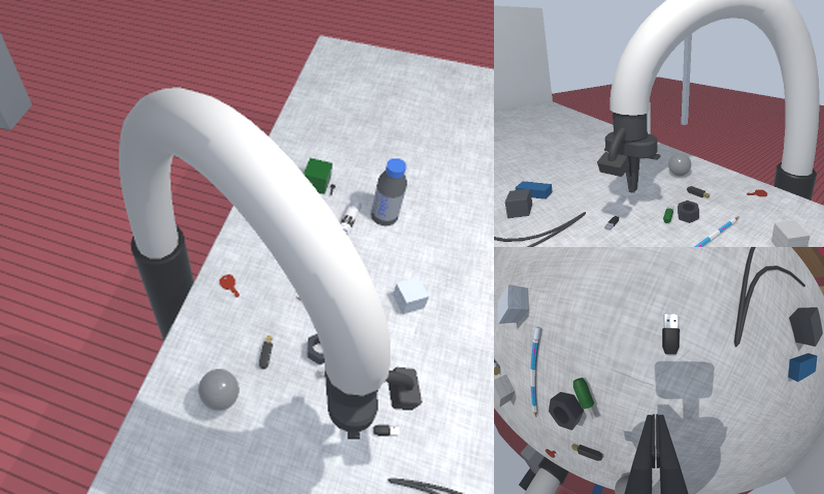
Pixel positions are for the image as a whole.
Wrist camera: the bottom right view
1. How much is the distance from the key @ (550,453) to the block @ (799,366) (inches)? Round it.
18
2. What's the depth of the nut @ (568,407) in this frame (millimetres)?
110
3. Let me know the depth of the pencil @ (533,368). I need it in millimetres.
110
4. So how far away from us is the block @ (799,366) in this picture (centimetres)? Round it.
10
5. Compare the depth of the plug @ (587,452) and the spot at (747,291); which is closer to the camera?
spot at (747,291)
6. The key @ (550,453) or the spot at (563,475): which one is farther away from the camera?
spot at (563,475)
